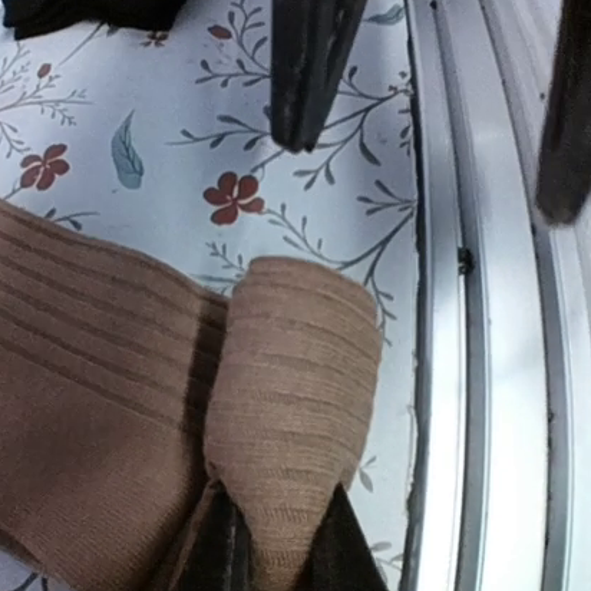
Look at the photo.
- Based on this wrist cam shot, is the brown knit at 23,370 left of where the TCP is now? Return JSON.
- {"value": true}
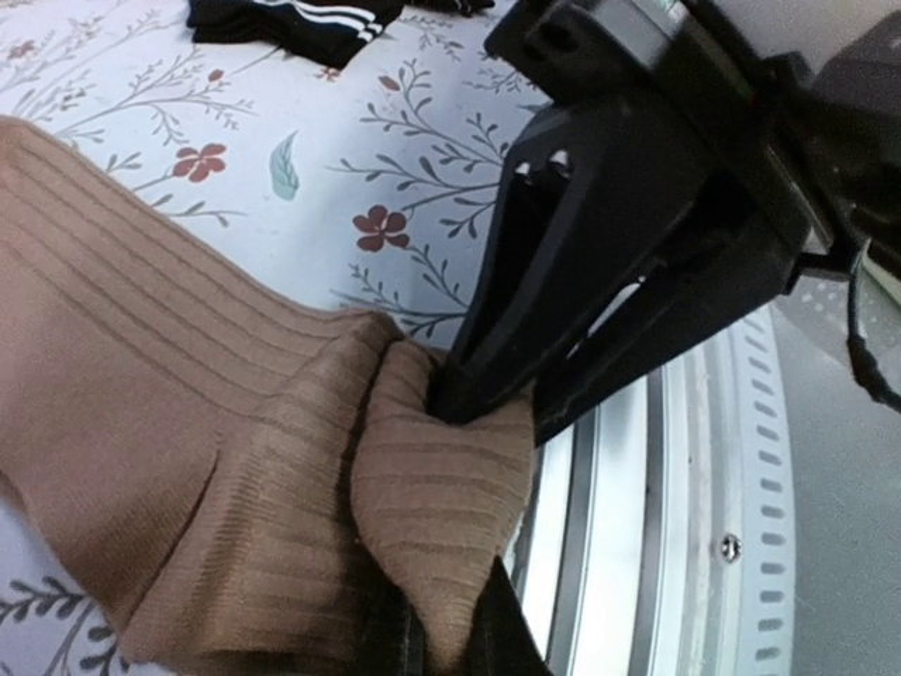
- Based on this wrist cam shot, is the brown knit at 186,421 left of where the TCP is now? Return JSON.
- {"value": true}
